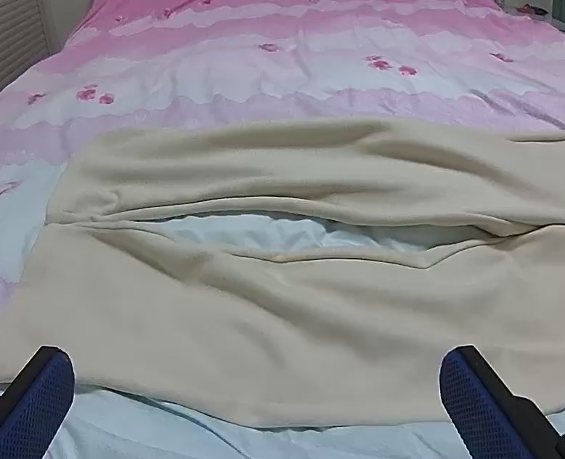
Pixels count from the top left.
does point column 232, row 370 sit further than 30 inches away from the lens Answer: Nope
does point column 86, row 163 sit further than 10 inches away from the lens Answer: Yep
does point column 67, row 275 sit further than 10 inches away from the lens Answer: Yep
